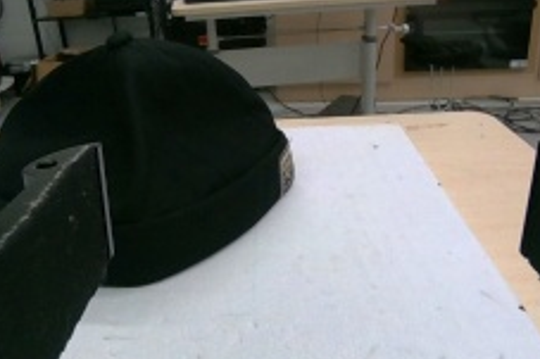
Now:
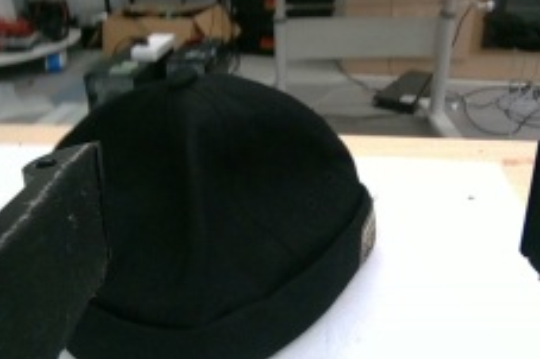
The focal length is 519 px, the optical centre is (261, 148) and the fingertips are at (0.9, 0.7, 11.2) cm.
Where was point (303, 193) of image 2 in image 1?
[228, 133]
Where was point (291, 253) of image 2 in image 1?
[218, 172]
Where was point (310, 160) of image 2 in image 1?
[232, 108]
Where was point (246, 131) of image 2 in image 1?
[176, 78]
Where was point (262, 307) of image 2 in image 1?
[195, 210]
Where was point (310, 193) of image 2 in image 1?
[233, 132]
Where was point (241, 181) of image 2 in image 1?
[174, 120]
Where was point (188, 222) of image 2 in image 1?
[130, 144]
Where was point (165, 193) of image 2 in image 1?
[109, 128]
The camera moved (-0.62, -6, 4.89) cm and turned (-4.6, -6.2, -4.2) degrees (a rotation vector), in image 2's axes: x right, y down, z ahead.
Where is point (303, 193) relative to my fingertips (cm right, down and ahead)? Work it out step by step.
Match in image 1: (228, 133)
Lens distortion: small
Without the rotation = (228, 133) rotated by (4.6, 6.2, 4.2) degrees = (287, 91)
Disparity in y = 91 - 193 = -102 px
Pixels from centre = 91 - 148 = -57 px
Depth = (focal length * move down - pixels from centre * move ahead) / disparity = (519 * (-6) - (-57) * 4.89) / (-102) = (-3114 - (-278.73)) / (-102) = -2835.27 / (-102) = 27.8 cm
Right of the camera = (x - centre x) * depth / focal length = (303 - 261) * 27.8 / 519 = 2.2 cm
Down from the camera = (y - centre y) * depth / focal length = (193 - 148) * 27.8 / 519 = 2.4 cm
From the fingertips = (right, down, depth) - fingertips = (2.2, 2.4, 27.8) - (0.9, 0.7, 11.2) = (1.3, 1.7, 16.6) cm
Between the fingers? no
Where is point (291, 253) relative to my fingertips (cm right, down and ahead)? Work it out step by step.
Match in image 1: (218, 172)
Lens distortion: small
Without the rotation = (218, 172) rotated by (4.6, 6.2, 4.2) degrees = (274, 129)
Disparity in y = 129 - 253 = -124 px
Pixels from centre = 129 - 148 = -19 px
Depth = (focal length * move down - pixels from centre * move ahead) / disparity = (519 * (-6) - (-19) * 4.89) / (-124) = (-3114 - (-92.91)) / (-124) = -3021.09 / (-124) = 24.4 cm
Right of the camera = (x - centre x) * depth / focal length = (291 - 261) * 24.4 / 519 = 1.4 cm
Down from the camera = (y - centre y) * depth / focal length = (253 - 148) * 24.4 / 519 = 4.9 cm
From the fingertips = (right, down, depth) - fingertips = (1.4, 4.9, 24.4) - (0.9, 0.7, 11.2) = (0.5, 4.2, 13.2) cm
Between the fingers? no
